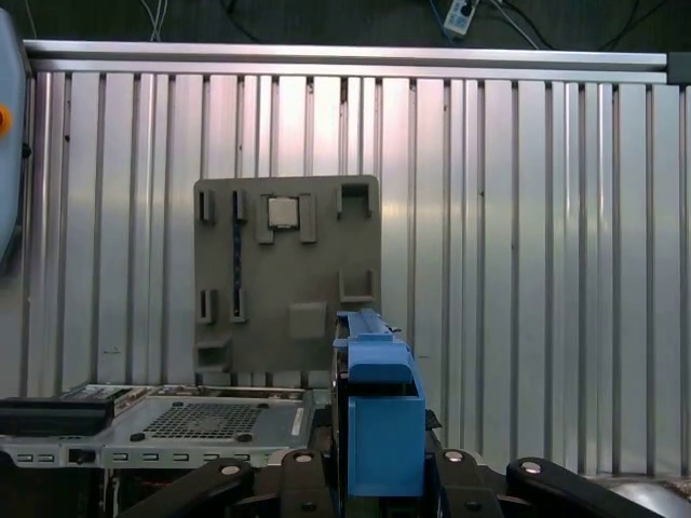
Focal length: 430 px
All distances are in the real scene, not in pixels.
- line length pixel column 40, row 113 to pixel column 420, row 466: 57.6 centimeters.
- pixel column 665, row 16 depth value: 139.1 centimeters.
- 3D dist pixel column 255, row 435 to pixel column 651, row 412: 45.5 centimeters.
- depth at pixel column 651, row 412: 49.0 centimeters.
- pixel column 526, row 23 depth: 137.1 centimeters.
